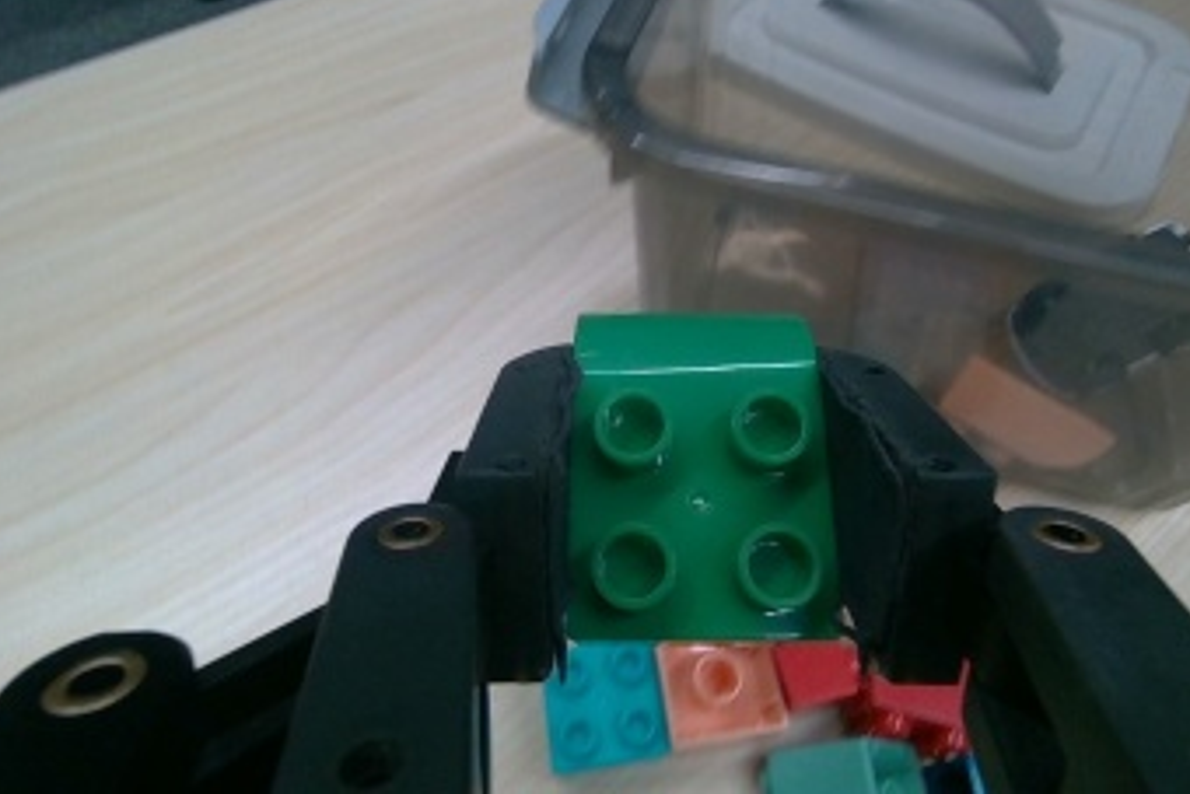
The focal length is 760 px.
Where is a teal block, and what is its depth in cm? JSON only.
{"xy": [607, 711], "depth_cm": 20.6}
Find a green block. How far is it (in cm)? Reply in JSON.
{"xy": [698, 487], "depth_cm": 9.8}
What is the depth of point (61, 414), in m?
0.271
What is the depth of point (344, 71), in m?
0.379
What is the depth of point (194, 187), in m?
0.333
